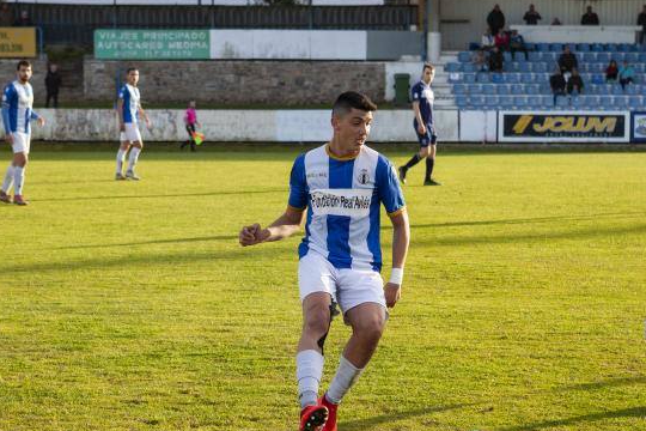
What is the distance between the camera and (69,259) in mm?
12961

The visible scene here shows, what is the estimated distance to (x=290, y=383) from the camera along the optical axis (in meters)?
7.57

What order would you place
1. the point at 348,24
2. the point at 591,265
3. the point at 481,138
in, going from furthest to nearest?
the point at 348,24, the point at 481,138, the point at 591,265

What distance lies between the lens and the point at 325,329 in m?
6.40

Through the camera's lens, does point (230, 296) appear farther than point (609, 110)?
No

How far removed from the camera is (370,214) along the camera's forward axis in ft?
22.2

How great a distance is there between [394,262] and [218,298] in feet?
13.9

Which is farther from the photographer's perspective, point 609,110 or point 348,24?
point 348,24

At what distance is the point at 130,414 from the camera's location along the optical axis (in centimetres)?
682

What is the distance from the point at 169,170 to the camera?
1066 inches

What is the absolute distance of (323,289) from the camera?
21.3ft

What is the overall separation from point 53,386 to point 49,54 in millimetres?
39950

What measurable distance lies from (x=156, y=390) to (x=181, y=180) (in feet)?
55.8

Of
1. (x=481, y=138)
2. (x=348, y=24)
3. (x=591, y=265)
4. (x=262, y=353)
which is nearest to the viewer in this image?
(x=262, y=353)

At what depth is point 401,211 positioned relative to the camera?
6753 mm

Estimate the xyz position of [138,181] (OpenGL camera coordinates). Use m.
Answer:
(-3.94, 0.72, -23.63)

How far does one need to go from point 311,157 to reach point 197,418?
173cm

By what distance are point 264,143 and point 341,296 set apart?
31.3m

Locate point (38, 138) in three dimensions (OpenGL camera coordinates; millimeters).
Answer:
(-9790, 2656, -38304)

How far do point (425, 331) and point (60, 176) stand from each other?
1732cm

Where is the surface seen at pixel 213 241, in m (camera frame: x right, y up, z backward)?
(-1.44, -0.34, -14.57)

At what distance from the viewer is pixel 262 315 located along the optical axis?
9.92 m

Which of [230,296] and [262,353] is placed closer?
[262,353]
